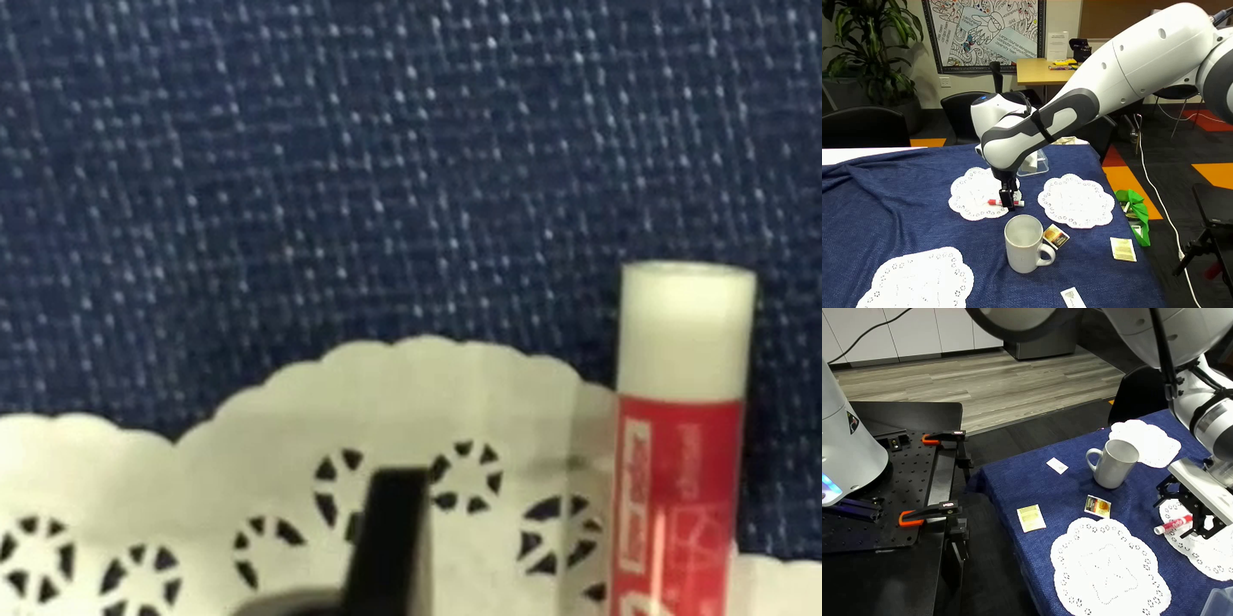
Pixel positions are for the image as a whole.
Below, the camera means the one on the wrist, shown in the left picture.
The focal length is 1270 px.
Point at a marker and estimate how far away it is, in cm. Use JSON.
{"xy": [679, 497], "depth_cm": 17.3}
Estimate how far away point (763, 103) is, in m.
0.179
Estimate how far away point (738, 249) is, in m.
0.183
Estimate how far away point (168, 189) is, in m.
0.180
